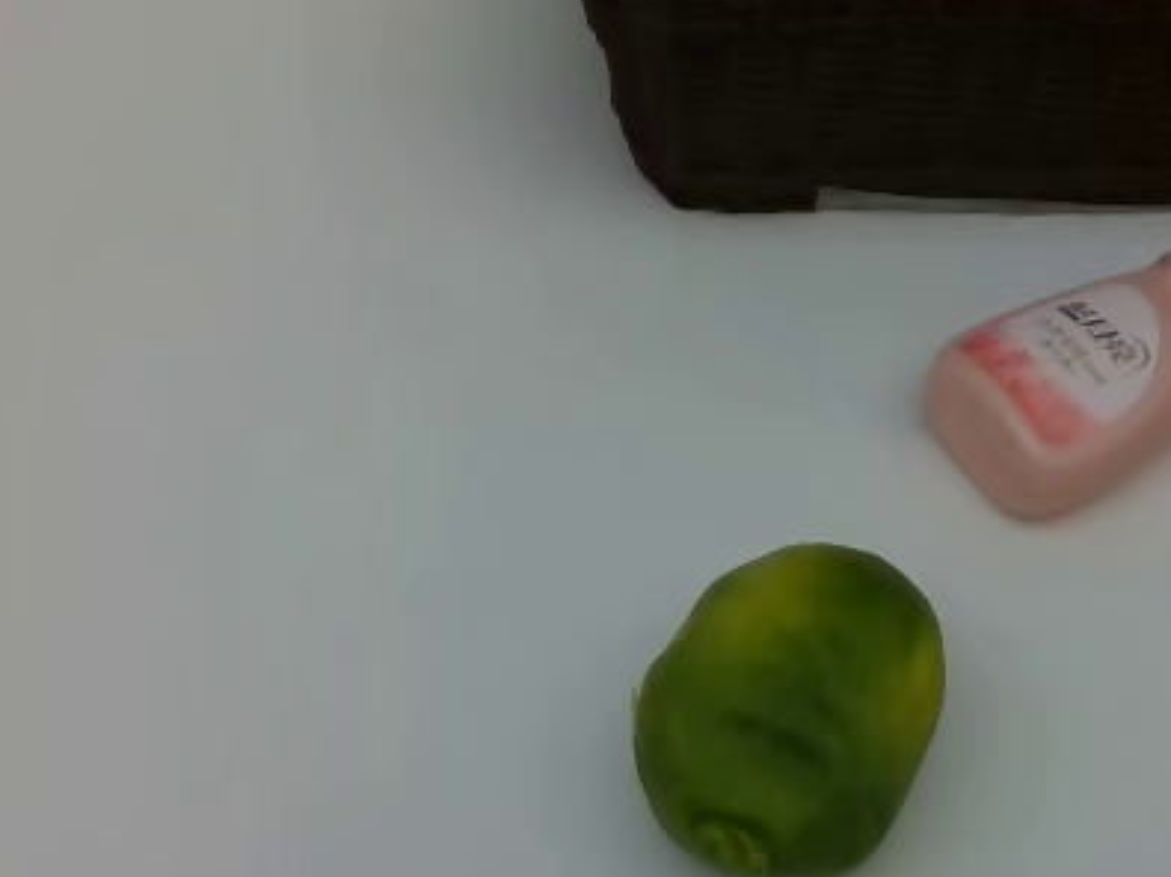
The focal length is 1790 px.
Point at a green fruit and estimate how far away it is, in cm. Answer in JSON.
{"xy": [790, 712], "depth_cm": 35.7}
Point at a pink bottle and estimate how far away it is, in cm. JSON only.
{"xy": [1107, 383], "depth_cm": 43.5}
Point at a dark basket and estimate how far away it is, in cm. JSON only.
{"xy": [1071, 22], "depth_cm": 44.5}
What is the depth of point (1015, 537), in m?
0.45
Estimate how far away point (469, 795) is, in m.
0.40
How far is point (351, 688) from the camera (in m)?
0.41
